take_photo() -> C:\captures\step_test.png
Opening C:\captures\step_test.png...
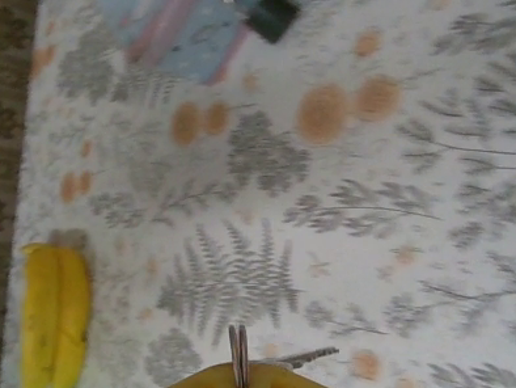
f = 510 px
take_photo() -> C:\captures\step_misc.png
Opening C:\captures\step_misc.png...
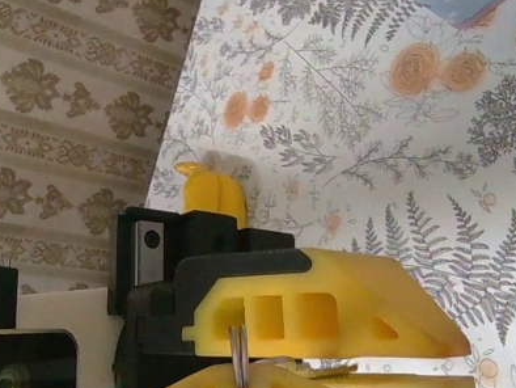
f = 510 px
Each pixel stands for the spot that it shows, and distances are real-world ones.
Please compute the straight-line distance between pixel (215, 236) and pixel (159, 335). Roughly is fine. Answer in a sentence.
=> It's about 5 centimetres.
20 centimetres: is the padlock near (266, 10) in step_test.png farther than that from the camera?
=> Yes
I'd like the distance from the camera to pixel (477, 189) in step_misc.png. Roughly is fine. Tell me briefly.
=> Around 33 centimetres.
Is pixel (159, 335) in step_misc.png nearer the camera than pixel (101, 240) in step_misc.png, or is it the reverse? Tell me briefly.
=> Closer: pixel (159, 335) in step_misc.png
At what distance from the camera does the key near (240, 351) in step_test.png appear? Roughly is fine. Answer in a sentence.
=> I'd say 9 centimetres.
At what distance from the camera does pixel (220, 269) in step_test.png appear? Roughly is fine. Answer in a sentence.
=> The depth is 40 centimetres.
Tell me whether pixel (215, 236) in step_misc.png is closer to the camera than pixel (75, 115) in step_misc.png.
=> Yes
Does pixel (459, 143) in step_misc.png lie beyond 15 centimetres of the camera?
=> Yes
